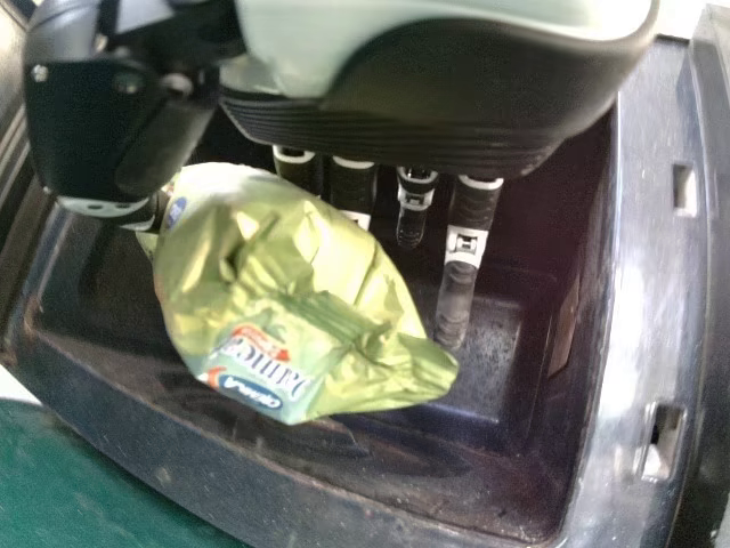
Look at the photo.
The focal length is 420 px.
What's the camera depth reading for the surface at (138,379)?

Close to 204mm.

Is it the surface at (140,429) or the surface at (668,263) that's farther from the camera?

The surface at (140,429), I'd say.

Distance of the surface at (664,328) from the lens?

It's roughly 119mm from the lens.

